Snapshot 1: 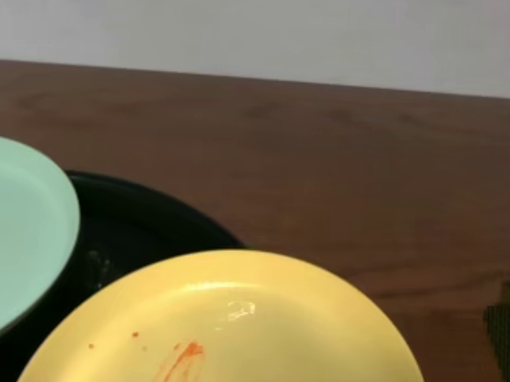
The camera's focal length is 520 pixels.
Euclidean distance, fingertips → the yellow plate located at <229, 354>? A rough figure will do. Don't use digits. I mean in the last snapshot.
one hundred eighty-four millimetres

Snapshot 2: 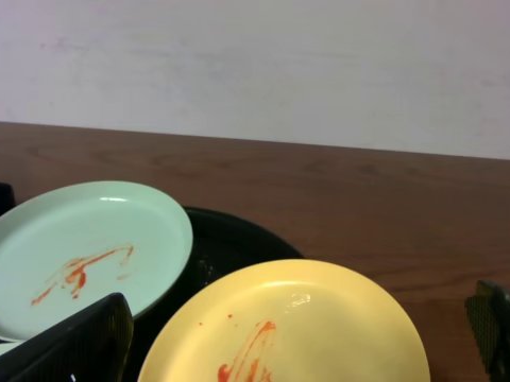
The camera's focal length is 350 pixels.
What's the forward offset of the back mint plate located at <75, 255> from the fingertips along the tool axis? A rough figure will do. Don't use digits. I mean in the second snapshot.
one hundred eighty-nine millimetres

